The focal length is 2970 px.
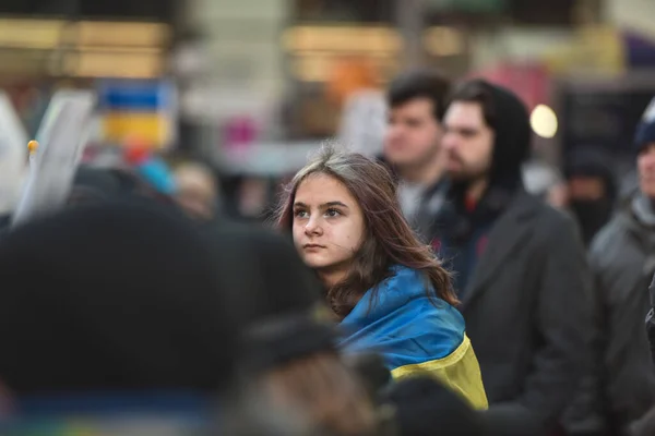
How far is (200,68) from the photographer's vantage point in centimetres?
5229

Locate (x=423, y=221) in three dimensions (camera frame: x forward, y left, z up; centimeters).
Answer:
(1297, -42, -2)

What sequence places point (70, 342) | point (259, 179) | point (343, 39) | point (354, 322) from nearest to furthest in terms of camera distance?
point (70, 342) → point (354, 322) → point (259, 179) → point (343, 39)

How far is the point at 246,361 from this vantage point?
3597mm

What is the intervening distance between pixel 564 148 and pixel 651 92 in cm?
144

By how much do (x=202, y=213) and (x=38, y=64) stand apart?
125 ft

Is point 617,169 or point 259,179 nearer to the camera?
point 617,169

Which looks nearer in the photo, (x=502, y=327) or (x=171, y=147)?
(x=502, y=327)

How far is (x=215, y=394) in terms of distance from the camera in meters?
3.47

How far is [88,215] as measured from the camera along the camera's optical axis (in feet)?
12.0

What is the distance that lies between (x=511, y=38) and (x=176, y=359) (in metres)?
54.8

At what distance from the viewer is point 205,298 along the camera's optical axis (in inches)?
138

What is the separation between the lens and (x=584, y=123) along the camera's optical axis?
31033 millimetres

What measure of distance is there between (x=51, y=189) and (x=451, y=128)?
238 inches

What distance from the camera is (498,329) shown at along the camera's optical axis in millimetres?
11028

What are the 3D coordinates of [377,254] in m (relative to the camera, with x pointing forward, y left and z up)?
(7.93, -0.13, -0.10)

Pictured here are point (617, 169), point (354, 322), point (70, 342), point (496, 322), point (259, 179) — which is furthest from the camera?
point (259, 179)

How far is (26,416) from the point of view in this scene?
3.45 m

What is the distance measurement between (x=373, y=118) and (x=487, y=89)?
9.30 metres

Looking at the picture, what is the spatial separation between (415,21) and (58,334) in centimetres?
4584

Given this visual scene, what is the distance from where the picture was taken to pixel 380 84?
187 feet

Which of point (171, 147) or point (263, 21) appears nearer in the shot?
point (171, 147)

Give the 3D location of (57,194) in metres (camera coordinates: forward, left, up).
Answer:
(6.16, 0.56, 0.05)
